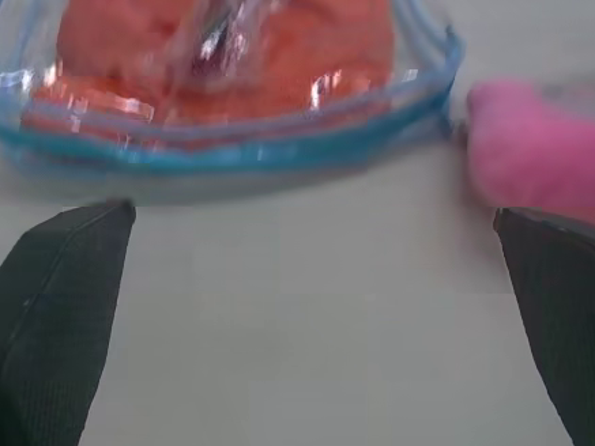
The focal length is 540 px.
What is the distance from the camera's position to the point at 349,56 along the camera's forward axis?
26.4cm

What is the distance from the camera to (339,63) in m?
0.260

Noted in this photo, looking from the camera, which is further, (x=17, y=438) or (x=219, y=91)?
(x=219, y=91)

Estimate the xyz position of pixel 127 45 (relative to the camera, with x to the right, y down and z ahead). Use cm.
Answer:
(-8.1, -8.5, 24.8)

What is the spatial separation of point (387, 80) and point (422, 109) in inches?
0.90

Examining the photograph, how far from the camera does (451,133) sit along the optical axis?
25.2cm

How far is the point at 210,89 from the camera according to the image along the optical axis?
0.791 ft

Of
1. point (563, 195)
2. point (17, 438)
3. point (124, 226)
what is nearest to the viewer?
point (17, 438)

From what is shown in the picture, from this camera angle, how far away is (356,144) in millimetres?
237

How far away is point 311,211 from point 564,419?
0.153m

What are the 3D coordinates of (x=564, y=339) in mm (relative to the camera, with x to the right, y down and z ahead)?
(39, 17, 80)

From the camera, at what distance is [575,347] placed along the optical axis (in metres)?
0.077

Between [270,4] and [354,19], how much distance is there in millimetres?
45

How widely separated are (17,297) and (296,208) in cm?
16.8

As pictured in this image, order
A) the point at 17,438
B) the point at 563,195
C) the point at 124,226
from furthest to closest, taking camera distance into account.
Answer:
the point at 563,195 → the point at 124,226 → the point at 17,438

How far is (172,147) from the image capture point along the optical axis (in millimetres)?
227

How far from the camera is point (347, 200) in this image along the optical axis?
0.753ft

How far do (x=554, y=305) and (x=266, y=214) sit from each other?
0.150m

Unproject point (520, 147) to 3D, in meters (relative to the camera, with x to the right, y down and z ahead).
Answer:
(0.088, -0.030, 0.213)

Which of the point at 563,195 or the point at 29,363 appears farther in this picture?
the point at 563,195

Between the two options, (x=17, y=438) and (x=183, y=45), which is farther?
(x=183, y=45)

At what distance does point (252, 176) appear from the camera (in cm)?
23.7
